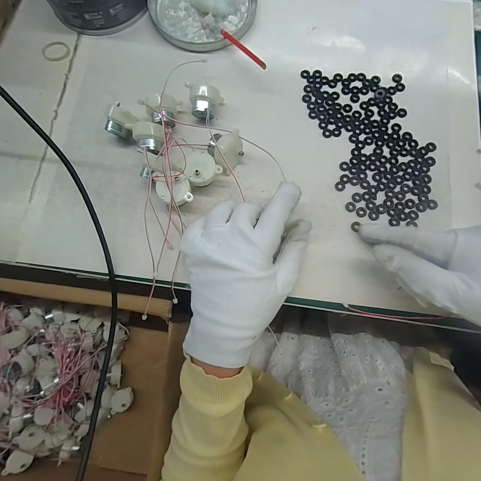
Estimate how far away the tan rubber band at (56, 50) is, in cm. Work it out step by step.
Opposite edges: (41, 51), (70, 51)
Real span: about 3.5 cm
Span in pixels = 70 - 41 = 29 px
Focal length: about 250 px
Depth = focal length * real span / span in pixels = 250 * 3.5 / 29 = 30.2 cm
